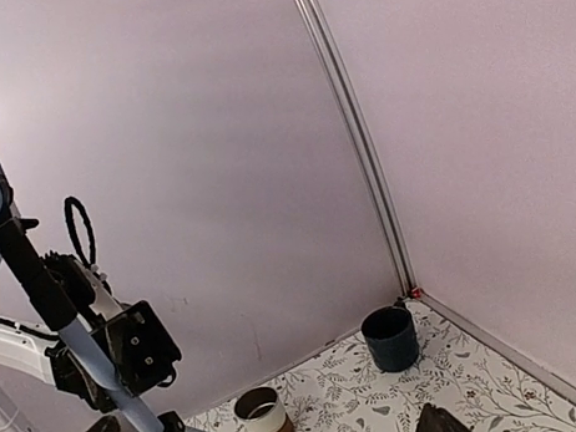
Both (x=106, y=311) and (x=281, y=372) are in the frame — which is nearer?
(x=106, y=311)

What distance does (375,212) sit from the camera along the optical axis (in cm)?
87.4

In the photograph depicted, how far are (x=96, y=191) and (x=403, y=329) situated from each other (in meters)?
0.59

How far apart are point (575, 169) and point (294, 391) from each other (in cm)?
59.0

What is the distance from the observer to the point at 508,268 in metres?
0.58

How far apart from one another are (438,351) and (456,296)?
0.402 feet

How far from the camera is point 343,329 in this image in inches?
35.85

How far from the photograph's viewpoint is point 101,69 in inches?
25.71

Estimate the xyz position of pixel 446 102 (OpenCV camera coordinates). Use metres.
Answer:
(0.224, -0.159, 0.556)

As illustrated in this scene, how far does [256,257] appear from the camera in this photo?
81.1cm

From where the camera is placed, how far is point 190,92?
0.71m

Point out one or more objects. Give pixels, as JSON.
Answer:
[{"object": "dark cup", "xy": [390, 338]}]

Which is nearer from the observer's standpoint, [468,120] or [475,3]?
[475,3]

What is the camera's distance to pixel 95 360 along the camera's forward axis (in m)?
0.26

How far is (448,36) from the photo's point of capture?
487 millimetres

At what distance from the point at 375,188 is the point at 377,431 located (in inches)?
18.38

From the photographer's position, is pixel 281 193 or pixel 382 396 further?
pixel 281 193

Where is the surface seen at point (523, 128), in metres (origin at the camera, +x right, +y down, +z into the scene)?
(0.280, -0.103, 0.447)
